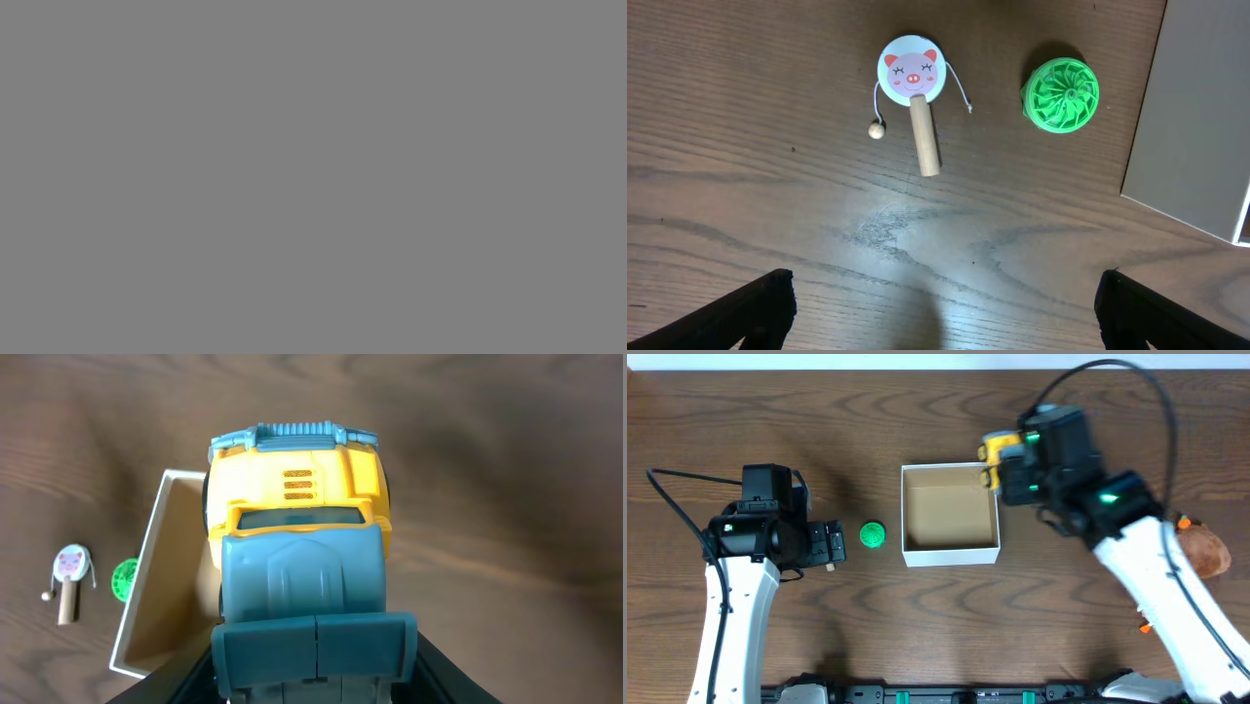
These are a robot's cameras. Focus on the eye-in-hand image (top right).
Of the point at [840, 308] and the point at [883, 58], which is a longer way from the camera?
the point at [840, 308]
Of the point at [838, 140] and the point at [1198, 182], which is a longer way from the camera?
the point at [838, 140]
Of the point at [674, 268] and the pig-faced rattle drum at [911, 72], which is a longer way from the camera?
the point at [674, 268]
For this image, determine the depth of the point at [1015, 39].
about 23.5 centimetres
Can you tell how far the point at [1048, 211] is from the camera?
about 26.1 centimetres
